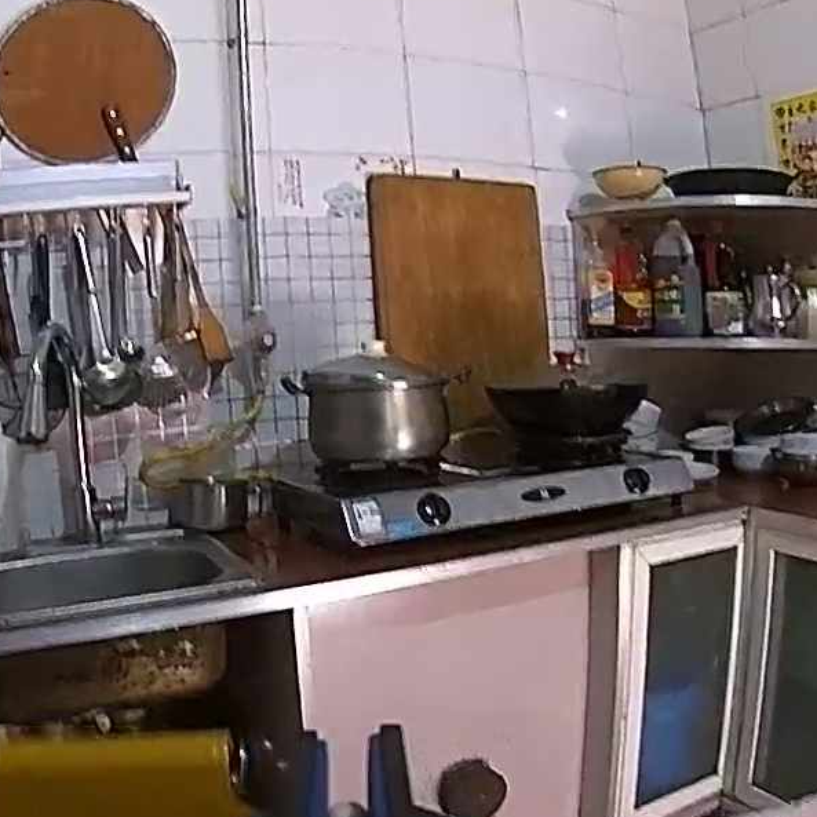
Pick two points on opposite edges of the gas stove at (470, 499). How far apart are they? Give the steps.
Actual size ≈ 63.3 cm
Endpoints: (274, 494), (629, 504)
Size in the image = √((629 - 274)² + (504 - 494)²) = 355 px
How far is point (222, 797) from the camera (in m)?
0.328
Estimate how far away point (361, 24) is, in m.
1.645
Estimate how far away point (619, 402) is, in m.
1.504
